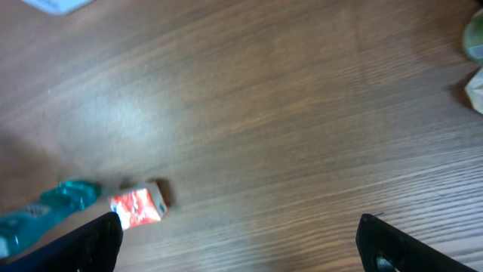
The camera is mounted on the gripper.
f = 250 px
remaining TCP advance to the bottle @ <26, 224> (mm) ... 149
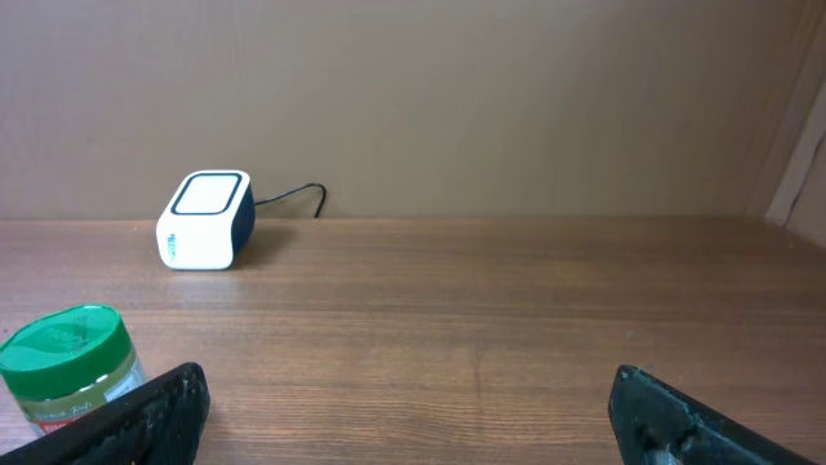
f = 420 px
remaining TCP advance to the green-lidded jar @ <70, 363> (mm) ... 121
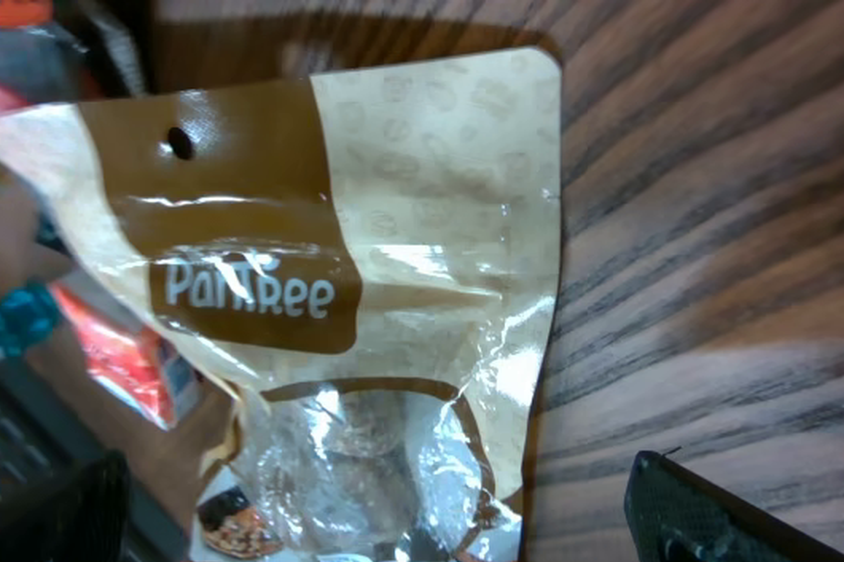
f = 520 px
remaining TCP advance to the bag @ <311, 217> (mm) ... 40
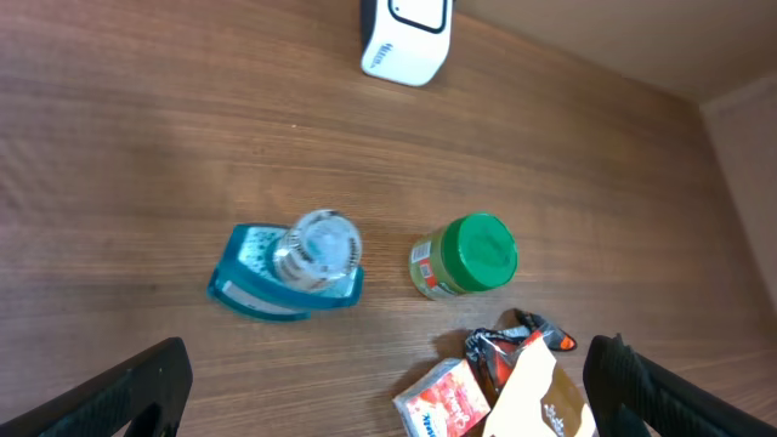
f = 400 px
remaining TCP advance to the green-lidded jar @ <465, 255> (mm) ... 203
